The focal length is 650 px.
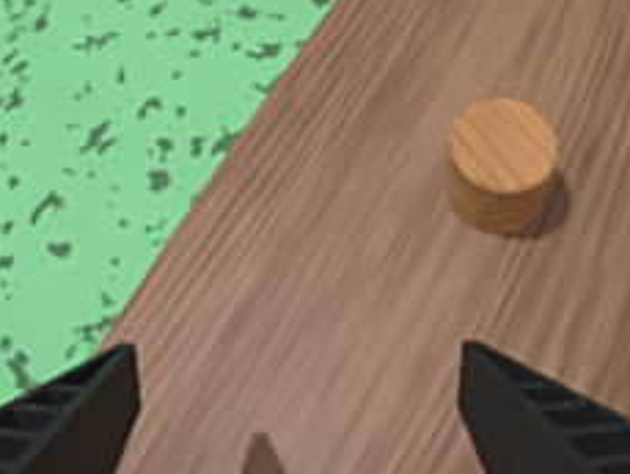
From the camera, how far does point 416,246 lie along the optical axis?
0.601 ft

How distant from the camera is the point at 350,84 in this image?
21.0cm

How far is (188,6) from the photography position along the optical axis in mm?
236

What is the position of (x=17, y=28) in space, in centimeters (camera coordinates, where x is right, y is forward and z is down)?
(-12.7, 24.7, -8.8)

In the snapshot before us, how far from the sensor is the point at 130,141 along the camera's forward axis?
0.698 feet

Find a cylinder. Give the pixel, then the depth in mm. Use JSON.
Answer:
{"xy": [499, 163], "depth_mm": 161}

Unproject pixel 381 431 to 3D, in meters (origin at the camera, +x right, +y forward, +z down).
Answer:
(0.017, 0.163, 0.051)

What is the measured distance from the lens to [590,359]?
6.41 inches

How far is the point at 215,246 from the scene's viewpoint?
0.191 metres

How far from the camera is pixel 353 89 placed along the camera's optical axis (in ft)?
0.684

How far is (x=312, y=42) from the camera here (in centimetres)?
21.9
